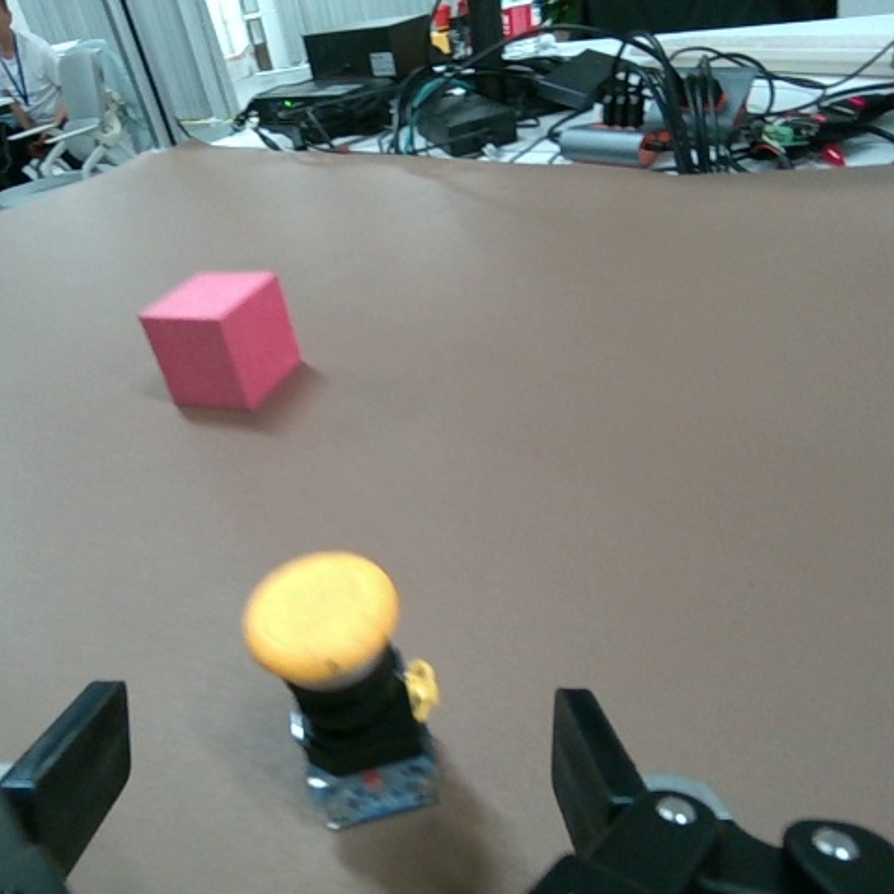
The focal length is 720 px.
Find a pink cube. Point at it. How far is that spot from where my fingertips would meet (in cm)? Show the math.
Where the fingertips would meet: at (342, 727), depth ≈ 16.4 cm
Pink cube: at (222, 336), depth ≈ 38.8 cm
Forward = object depth - fingertip depth = 38.8 - 16.4 = 22.4 cm
Right of the fingertips ≈ -7.8 cm
Down from the fingertips ≈ -12.6 cm
Distance = √(forward² + right² + down²) = √(22.4² + (-7.8)² + (-12.6)²) = 26.9 cm
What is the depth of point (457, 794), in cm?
20.8
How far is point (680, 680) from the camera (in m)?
0.224
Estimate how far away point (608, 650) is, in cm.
23.8
